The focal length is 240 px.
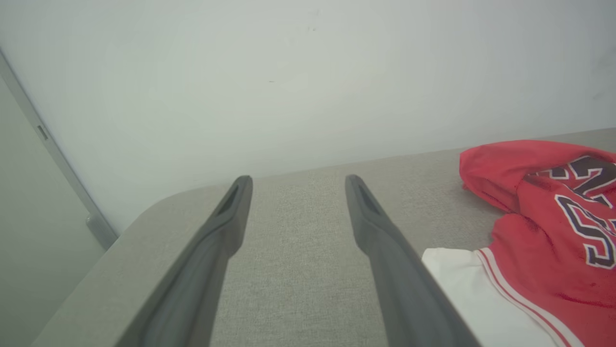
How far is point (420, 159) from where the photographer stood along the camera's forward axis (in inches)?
17.43

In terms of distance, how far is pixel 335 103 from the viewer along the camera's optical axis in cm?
58.0

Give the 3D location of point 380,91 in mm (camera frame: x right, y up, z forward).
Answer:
(181, 180, 568)

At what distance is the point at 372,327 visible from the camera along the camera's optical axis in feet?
0.662

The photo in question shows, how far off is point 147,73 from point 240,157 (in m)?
0.289

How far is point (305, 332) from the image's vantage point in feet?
0.679

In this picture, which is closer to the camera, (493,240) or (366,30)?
(493,240)

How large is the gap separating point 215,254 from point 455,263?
0.845ft

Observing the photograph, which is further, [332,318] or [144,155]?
[144,155]

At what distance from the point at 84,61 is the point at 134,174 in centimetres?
30.4

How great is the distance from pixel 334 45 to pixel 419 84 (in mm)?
225

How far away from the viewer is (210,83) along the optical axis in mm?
556

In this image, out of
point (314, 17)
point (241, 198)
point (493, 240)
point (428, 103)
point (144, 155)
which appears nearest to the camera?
point (241, 198)

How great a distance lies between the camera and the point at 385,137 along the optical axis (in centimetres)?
62.2

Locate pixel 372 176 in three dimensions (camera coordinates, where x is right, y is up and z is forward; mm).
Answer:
(117, -18, 413)

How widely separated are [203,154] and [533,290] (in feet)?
2.189

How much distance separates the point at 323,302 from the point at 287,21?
0.521m

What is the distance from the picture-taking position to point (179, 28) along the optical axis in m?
0.502

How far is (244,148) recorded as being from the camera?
0.633 metres

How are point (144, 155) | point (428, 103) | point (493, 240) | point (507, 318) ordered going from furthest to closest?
point (144, 155), point (428, 103), point (493, 240), point (507, 318)

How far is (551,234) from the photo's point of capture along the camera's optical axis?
0.209m

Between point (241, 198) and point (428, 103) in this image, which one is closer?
point (241, 198)

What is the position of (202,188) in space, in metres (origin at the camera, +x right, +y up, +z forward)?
(-0.220, -0.047, 0.502)
